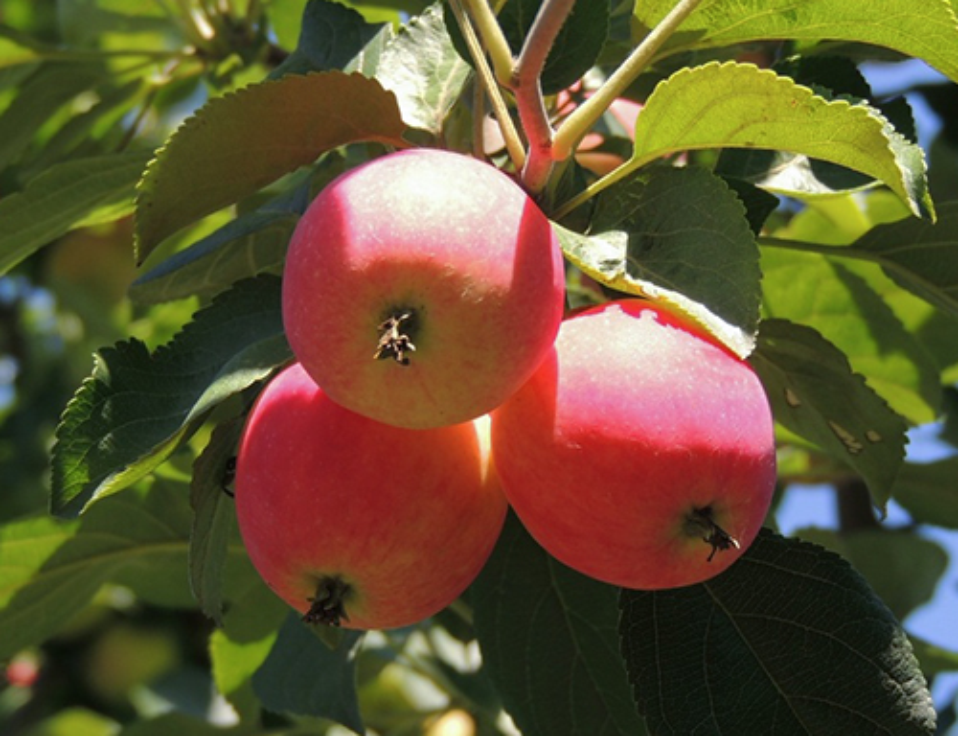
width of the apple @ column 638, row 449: 5 cm
